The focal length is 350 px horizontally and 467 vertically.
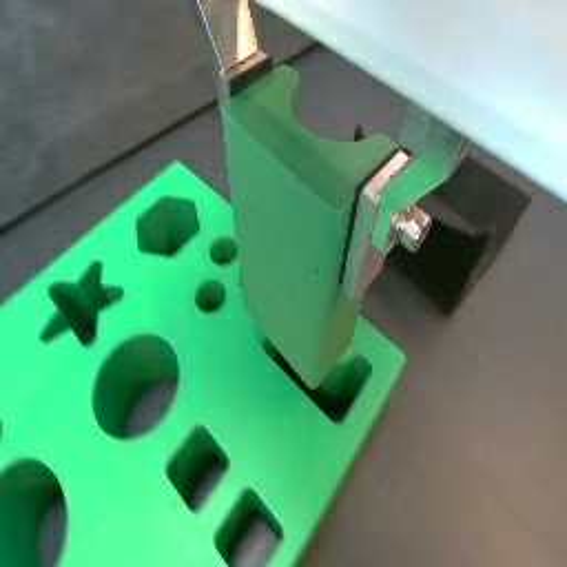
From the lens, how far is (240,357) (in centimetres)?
21.8

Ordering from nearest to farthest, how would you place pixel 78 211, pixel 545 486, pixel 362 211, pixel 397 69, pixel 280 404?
pixel 397 69
pixel 362 211
pixel 280 404
pixel 545 486
pixel 78 211

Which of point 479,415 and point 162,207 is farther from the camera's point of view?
point 162,207

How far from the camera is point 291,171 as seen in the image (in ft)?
0.377

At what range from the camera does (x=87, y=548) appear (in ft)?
0.563

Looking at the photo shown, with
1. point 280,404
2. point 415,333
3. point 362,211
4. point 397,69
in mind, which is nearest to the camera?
point 397,69

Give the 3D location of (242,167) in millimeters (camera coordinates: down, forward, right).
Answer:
(-35, 135, -13)

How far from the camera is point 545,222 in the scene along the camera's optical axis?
33.1cm

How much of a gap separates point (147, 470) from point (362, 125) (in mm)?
357

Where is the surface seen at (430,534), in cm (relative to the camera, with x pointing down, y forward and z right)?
(11.6, 21.3, 9.5)

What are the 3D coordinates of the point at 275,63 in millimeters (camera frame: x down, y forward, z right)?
(-225, 465, -1)

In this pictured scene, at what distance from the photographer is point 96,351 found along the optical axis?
22.3 cm

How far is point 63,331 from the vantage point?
0.244 m

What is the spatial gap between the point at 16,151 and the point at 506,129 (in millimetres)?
420

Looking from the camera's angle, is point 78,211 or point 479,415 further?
point 78,211

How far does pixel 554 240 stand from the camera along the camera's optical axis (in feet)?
1.052

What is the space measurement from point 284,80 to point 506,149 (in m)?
0.095

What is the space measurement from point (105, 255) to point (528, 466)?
0.318 metres

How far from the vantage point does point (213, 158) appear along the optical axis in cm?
38.9

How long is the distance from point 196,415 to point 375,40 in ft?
0.571

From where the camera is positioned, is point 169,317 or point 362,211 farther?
point 169,317

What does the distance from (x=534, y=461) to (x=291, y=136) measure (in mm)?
238

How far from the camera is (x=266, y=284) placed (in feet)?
0.548
